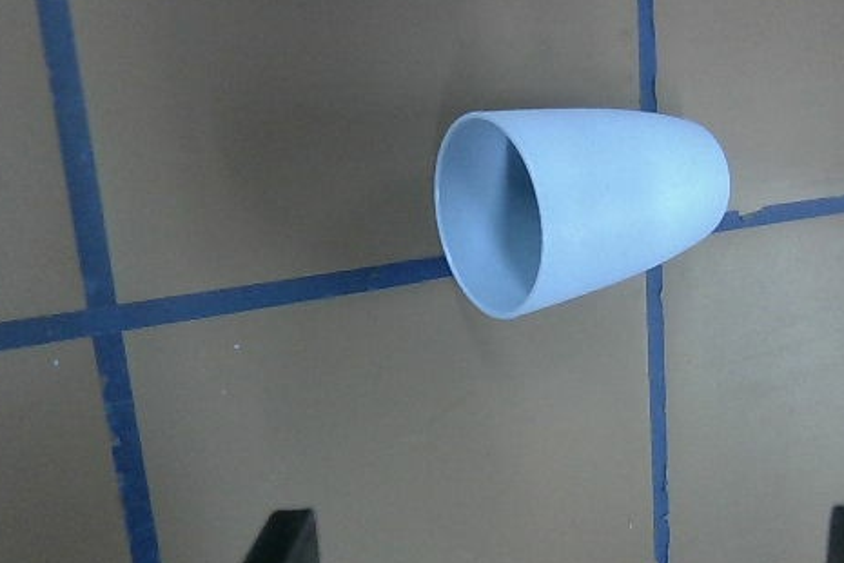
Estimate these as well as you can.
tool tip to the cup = 16 centimetres.
